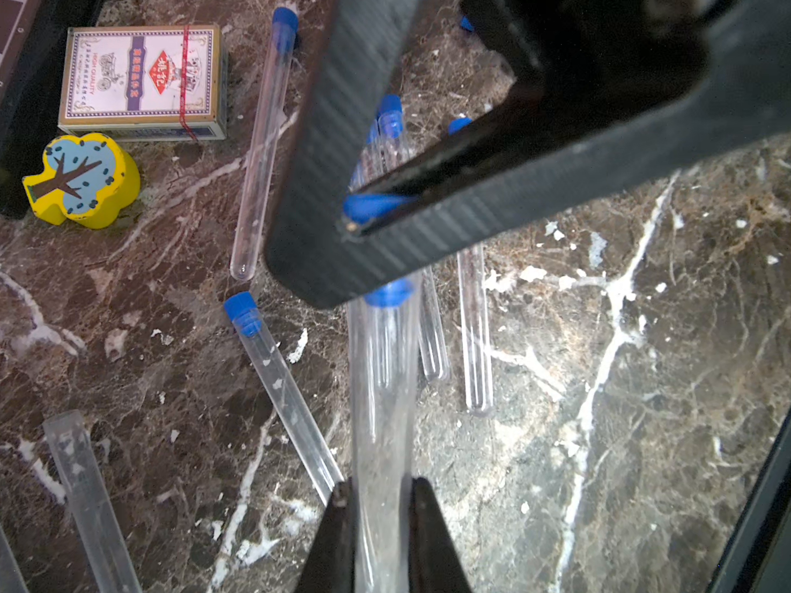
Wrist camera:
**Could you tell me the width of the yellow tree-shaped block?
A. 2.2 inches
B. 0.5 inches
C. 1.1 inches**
A

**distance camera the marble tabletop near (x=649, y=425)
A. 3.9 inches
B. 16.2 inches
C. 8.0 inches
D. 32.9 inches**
C

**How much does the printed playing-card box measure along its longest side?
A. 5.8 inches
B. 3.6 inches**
B

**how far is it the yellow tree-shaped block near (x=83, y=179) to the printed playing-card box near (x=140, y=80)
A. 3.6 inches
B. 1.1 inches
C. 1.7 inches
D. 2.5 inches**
D

